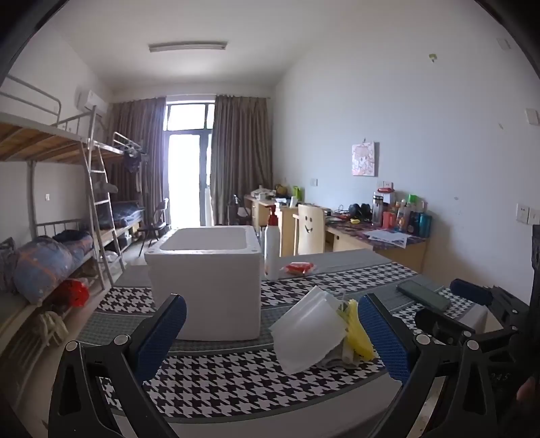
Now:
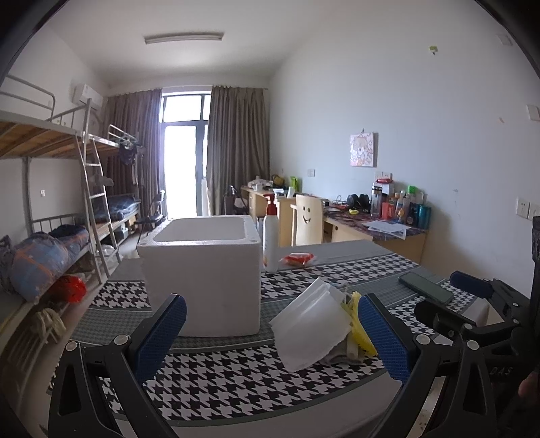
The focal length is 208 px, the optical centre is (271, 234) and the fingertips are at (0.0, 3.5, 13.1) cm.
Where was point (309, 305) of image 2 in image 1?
[307, 312]
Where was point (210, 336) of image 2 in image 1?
[212, 340]
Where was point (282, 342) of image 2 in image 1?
[281, 346]
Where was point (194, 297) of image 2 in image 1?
[197, 302]
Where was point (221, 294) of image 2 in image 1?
[224, 300]
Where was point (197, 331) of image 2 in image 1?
[200, 335]
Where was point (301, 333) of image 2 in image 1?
[299, 338]
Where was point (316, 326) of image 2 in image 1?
[313, 332]
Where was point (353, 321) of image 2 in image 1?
[349, 327]
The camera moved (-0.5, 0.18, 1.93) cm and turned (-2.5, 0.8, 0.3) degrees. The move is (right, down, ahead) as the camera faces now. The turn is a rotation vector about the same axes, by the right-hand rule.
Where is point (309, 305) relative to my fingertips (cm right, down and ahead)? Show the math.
Match in image 1: (307, 312)
Lens distortion: small
Without the rotation = (307, 312) rotated by (2.5, -0.8, -0.3) degrees = (304, 301)
Parallax in x = 304 - 309 = -5 px, too small to triangulate
Estimated depth ~ 30.4 cm
Right of the camera ~ 5.9 cm
Down from the camera ~ 10.9 cm
From the fingertips = (right, down, depth) - fingertips = (5.9, 10.9, 30.4) - (0.0, 3.5, 13.1) = (5.9, 7.4, 17.3) cm
Between the fingers? no
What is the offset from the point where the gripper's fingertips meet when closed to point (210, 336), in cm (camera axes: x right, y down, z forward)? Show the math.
Match in image 1: (212, 340)
Lens distortion: too large to triangulate
Estimated depth ~ 29.7 cm
Right of the camera ~ -9.9 cm
Down from the camera ~ 16.5 cm
From the fingertips = (right, down, depth) - fingertips = (-9.9, 16.5, 29.7) - (0.0, 3.5, 13.1) = (-9.9, 13.0, 16.6) cm
Between the fingers? no
